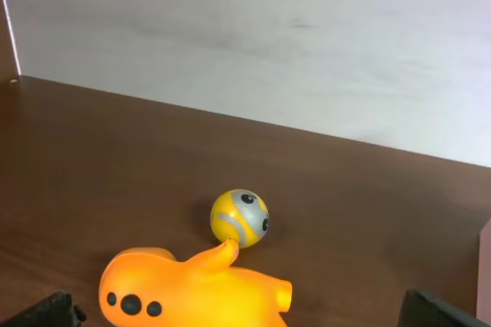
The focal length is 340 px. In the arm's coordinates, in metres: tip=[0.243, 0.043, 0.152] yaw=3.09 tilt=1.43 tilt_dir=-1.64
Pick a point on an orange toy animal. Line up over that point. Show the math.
Orange toy animal: at (197, 302)
Going straight down, the gripper lands: below the picture
Offset right in the picture ≈ -0.014 m
Offset up in the picture ≈ 0.077 m
Picture right, in the arm's axes = (cos(yaw), sin(yaw)) = (cos(3.09), sin(3.09)) = (-0.999, 0.052)
Picture up, in the arm's axes = (-sin(yaw), cos(yaw)) = (-0.052, -0.999)
Move = offset right × picture right + offset up × picture up = -0.014 × (-0.999, 0.052) + 0.077 × (-0.052, -0.999) = (0.010, -0.078) m
New position = tip + move = (0.243, 0.043) + (0.010, -0.078) = (0.253, -0.035) m
Distance to move = √(0.010² + (-0.078)²) = 0.079 m
Already lined up (within 0.02 m)? 0.079 ≥ 0.02, so no
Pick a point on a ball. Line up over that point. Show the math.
Ball: at (239, 213)
Going straight down, the gripper lands: below the picture
Offset right in the picture ≈ 0.012 m
Offset up in the picture ≈ 0.182 m
Picture right, in the arm's axes = (cos(yaw), sin(yaw)) = (cos(3.09), sin(3.09)) = (-0.999, 0.052)
Picture up, in the arm's axes = (-sin(yaw), cos(yaw)) = (-0.052, -0.999)
Move = offset right × picture right + offset up × picture up = 0.012 × (-0.999, 0.052) + 0.182 × (-0.052, -0.999) = (-0.021, -0.181) m
New position = tip + move = (0.243, 0.043) + (-0.021, -0.181) = (0.222, -0.138) m
Distance to move = √((-0.021)² + (-0.181)²) = 0.182 m
Already lined up (within 0.02 m)? 0.182 ≥ 0.02, so no
